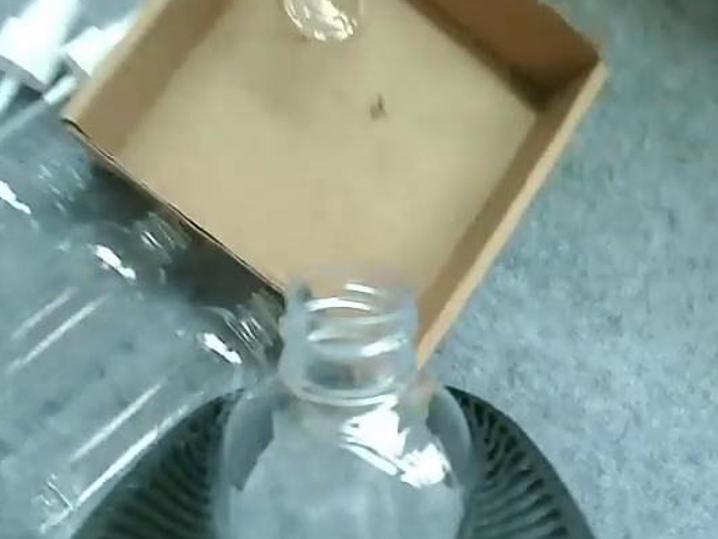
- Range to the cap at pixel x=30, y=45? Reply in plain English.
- The range from the camera to the cap at pixel x=30, y=45 is 24.0 centimetres.
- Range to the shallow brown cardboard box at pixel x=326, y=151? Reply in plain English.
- The range from the camera to the shallow brown cardboard box at pixel x=326, y=151 is 27.3 centimetres.
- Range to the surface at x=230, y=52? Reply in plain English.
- The range from the camera to the surface at x=230, y=52 is 27.1 centimetres.
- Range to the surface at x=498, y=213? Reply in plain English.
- The range from the camera to the surface at x=498, y=213 is 24.8 centimetres.
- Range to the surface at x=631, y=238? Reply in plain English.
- The range from the camera to the surface at x=631, y=238 is 29.2 centimetres.
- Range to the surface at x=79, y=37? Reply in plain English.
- The range from the camera to the surface at x=79, y=37 is 26.3 centimetres.
